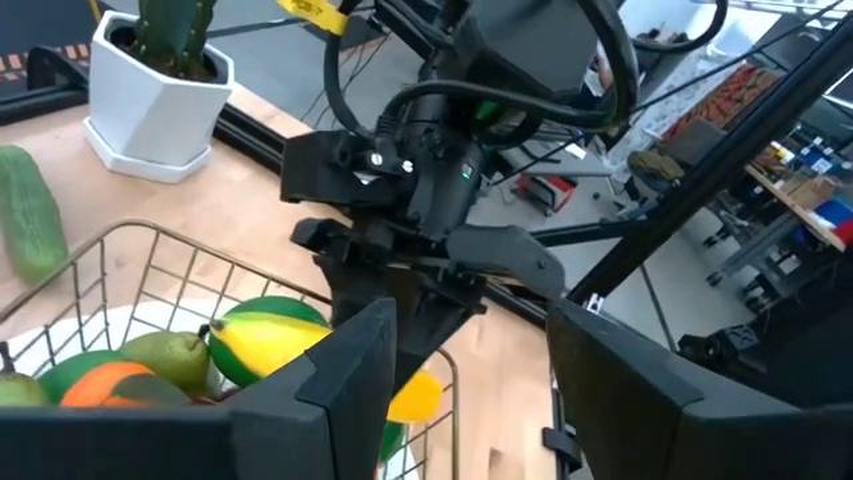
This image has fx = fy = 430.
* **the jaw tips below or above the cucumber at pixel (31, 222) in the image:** below
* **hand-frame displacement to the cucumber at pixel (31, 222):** 351 mm to the left, 51 mm down and 251 mm forward
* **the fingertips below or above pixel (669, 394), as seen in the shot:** above
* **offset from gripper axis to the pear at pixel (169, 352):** 186 mm to the left and 112 mm down
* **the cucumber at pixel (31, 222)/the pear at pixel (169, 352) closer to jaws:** pear
